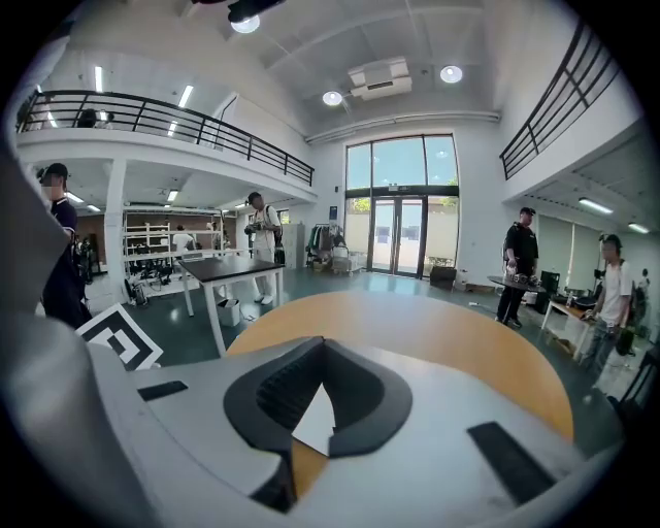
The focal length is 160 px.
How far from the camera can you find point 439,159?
316.1cm

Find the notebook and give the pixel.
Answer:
(316, 419)

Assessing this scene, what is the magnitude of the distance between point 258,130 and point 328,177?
8.367 ft

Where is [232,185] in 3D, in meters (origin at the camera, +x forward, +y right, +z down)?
(3.357, -2.372, -1.942)

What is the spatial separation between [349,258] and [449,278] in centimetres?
259.2

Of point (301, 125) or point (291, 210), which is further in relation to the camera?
point (291, 210)

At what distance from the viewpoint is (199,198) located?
412.6cm

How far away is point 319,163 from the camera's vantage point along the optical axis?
4863 millimetres

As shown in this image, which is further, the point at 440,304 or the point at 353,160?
the point at 353,160

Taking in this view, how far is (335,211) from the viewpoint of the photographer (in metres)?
4.80

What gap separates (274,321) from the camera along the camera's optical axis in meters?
0.52

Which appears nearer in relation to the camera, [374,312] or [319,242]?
[374,312]

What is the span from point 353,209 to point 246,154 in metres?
3.33

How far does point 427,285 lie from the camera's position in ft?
10.98

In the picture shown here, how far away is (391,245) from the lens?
14.031 ft

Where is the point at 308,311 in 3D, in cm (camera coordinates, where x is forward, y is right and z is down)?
(61.2, -7.0, 20.5)

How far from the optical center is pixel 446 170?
313.5cm

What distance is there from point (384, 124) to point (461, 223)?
3.38 m
